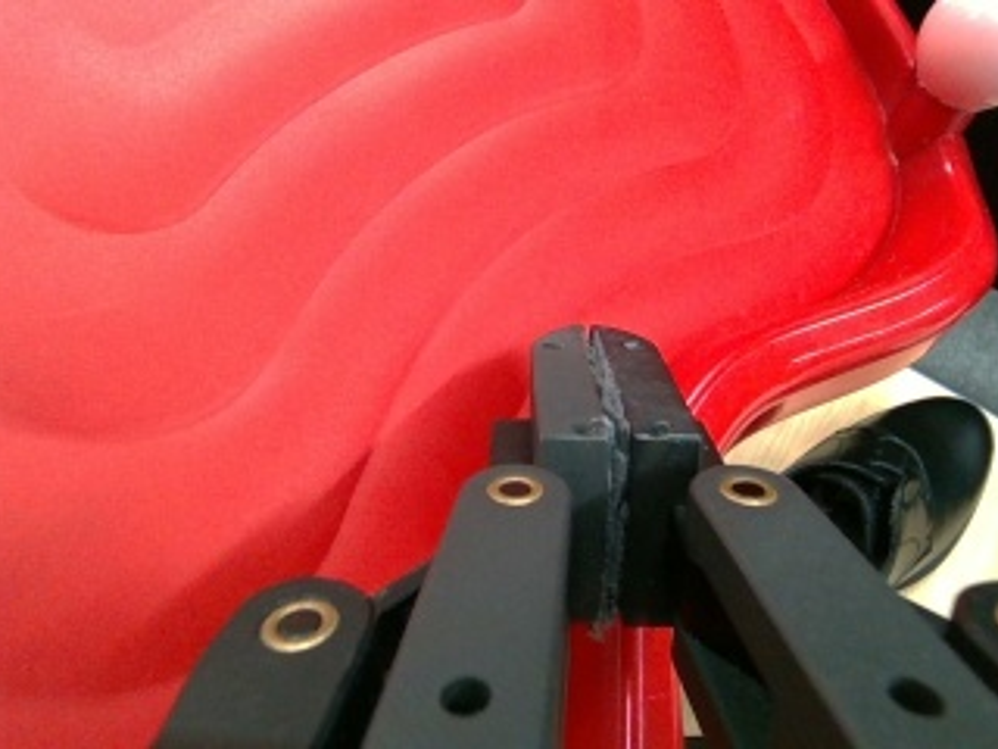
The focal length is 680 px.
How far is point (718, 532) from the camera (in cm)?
6.8
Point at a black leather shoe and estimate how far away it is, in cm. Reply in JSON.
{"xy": [893, 475], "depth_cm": 38.7}
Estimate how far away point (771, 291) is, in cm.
15.1
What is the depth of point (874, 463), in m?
0.388
